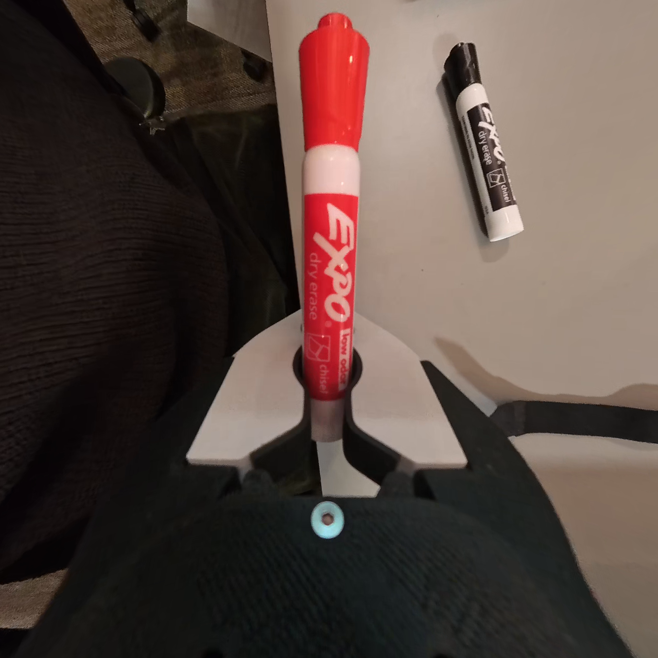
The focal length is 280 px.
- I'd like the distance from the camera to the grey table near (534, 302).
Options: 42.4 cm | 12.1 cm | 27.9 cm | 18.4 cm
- 18.4 cm
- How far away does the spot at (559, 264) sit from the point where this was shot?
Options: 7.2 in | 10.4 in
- 7.2 in
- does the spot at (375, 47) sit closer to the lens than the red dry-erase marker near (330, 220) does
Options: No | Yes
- No
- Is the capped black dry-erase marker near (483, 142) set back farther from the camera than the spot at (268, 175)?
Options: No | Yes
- No
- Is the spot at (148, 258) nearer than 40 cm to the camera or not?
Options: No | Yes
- Yes
